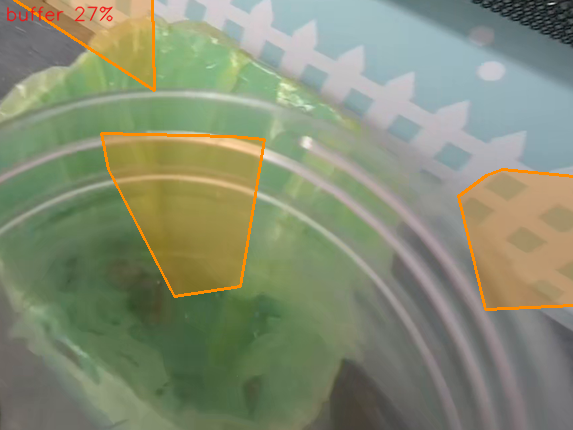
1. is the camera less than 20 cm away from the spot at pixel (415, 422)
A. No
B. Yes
A
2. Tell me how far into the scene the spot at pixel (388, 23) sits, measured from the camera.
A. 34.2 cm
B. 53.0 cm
B
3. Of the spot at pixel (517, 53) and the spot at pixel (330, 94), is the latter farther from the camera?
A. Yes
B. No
A
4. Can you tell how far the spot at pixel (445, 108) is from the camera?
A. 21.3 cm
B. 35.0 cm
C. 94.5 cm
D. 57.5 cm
D
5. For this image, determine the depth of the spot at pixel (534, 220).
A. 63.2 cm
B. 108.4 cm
A
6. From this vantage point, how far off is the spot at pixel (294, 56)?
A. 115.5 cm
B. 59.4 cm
B
